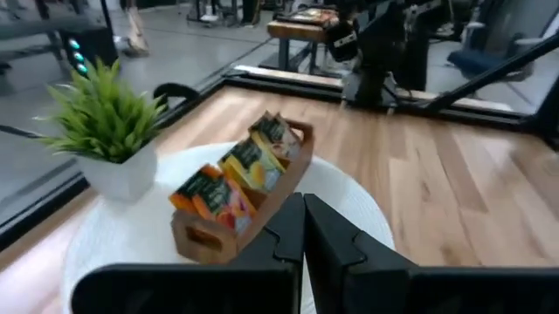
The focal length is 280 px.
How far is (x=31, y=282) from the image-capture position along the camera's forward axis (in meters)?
0.271

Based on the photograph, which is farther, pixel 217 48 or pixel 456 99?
pixel 217 48

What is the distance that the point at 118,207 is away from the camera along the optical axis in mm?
359

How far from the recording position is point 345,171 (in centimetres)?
45.5

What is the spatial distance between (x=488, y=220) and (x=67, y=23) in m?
4.332

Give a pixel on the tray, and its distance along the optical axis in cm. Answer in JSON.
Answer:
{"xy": [205, 240], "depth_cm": 28.2}

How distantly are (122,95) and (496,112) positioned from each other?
2.464ft

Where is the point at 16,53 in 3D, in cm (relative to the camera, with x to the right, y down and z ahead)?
(-320.2, -127.8, 338.4)

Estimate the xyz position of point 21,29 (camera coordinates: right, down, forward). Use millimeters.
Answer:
(-2733, -1370, 2948)

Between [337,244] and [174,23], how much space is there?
244.17 inches

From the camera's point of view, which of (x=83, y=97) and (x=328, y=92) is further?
(x=328, y=92)

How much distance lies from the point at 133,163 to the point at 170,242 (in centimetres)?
10.5

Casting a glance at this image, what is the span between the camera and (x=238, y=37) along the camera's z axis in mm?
5083

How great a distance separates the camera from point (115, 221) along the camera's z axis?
1.109 feet

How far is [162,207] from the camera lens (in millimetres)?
363

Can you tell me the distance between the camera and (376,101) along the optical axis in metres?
0.656

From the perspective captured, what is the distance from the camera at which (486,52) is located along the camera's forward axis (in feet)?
9.046

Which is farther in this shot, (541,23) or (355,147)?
(541,23)
